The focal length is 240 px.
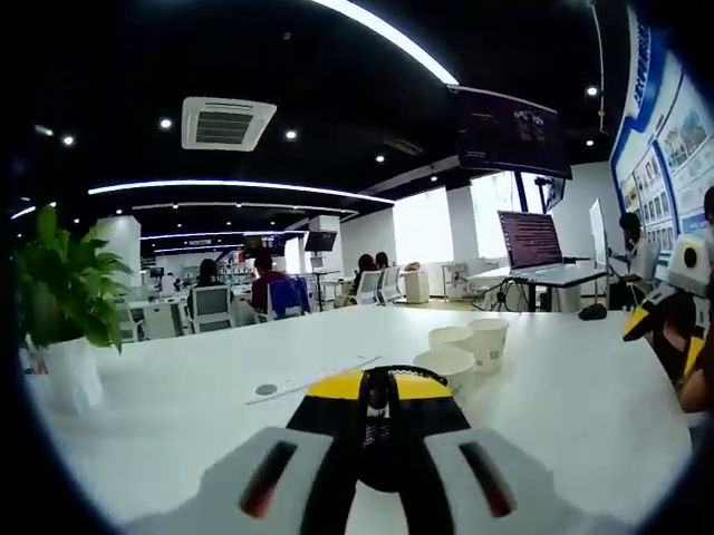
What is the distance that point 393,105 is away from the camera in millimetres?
2072

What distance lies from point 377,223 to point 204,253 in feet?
15.732

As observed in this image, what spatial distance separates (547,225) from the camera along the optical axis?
1.066 metres

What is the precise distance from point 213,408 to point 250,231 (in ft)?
20.004

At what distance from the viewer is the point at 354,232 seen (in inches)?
232.88

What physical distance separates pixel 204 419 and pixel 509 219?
1.389 metres

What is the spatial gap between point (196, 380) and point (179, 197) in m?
4.923

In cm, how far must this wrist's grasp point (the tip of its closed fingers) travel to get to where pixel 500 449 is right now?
8.8

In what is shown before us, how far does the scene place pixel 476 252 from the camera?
4.511 m

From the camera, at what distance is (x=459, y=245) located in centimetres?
473.2

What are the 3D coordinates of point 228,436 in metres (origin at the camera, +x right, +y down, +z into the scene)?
(-0.218, 0.249, 0.235)

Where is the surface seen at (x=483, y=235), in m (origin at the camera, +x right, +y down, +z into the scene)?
(2.249, -0.713, 4.376)

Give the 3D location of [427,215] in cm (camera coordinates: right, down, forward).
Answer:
(125.6, -126.3, 518.8)

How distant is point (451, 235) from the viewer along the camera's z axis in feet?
16.019

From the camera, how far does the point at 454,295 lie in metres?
4.672

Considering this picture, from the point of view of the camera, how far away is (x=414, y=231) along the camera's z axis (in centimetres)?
540.9

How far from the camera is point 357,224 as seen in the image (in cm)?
590.0

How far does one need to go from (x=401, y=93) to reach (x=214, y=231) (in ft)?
18.596

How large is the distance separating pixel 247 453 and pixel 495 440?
7.3 cm
